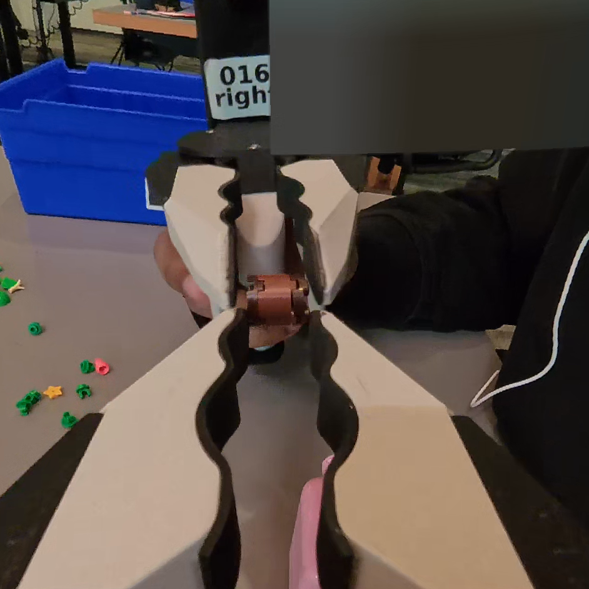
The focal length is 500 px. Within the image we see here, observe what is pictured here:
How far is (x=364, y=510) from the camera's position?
72 millimetres

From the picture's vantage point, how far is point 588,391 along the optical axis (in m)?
0.247

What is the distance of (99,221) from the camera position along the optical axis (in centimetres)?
49.4

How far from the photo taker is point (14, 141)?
44.8 cm

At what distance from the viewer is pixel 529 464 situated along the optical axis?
0.265m

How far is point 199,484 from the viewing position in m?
0.076

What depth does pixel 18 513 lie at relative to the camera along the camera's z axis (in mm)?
70

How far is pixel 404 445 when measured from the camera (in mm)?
85
